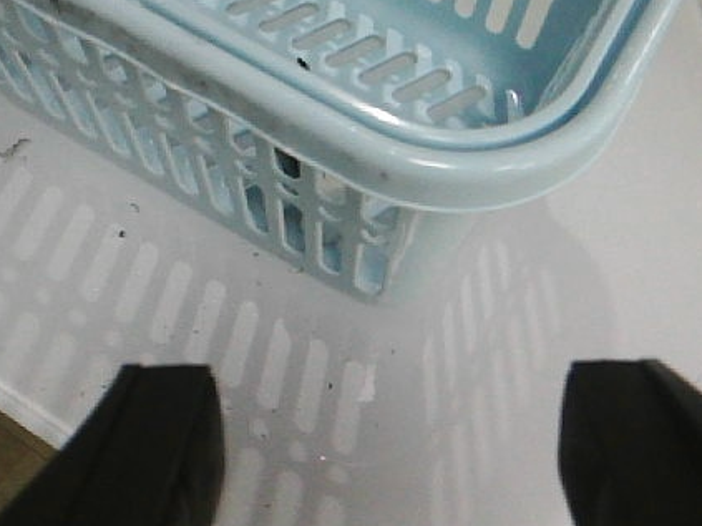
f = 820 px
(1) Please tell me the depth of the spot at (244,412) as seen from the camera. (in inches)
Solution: 14.7 inches
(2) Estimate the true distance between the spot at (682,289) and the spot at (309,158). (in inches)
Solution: 10.2 inches
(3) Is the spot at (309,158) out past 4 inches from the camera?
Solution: yes
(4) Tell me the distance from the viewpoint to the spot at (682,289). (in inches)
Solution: 16.2 inches
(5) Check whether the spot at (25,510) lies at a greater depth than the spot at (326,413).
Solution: no
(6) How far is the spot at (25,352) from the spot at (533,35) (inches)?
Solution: 12.0 inches
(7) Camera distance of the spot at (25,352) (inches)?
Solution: 14.8 inches
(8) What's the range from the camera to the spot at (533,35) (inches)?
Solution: 17.4 inches
